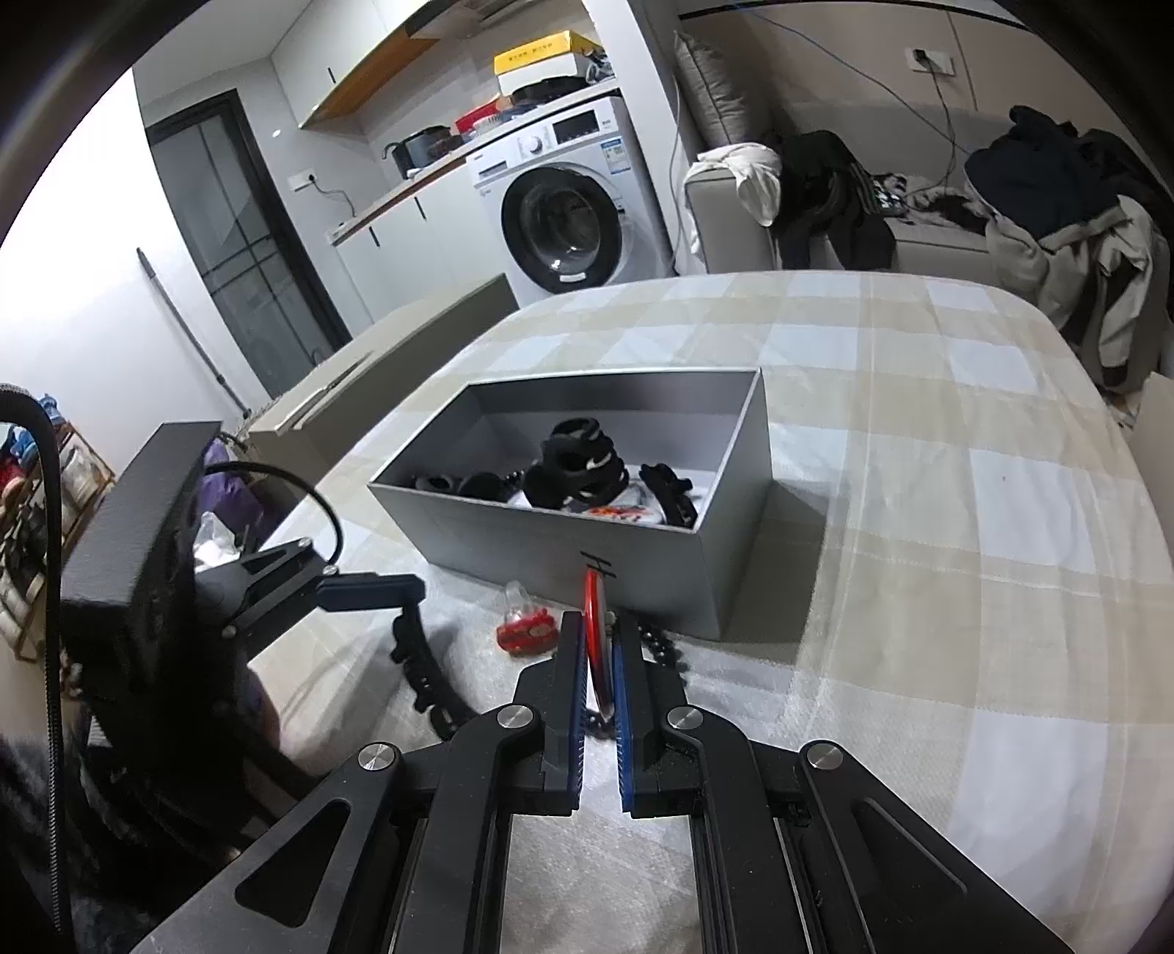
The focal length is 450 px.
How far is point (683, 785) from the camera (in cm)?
6.5
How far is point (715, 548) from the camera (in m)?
0.146
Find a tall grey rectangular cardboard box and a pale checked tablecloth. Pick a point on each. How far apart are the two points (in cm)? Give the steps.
Tall grey rectangular cardboard box: at (588, 529), depth ~ 14.7 cm
Pale checked tablecloth: at (954, 514), depth ~ 16.4 cm
Gap in the image plane ~ 16.9 cm
Depth gap = 16.4 - 14.7 = 1.7 cm
Straight-line distance = sqrt(gap in the image plane**2 + depth gap**2) = sqrt(16.9**2 + 1.7**2) = 17.0 cm
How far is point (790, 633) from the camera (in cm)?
15.9
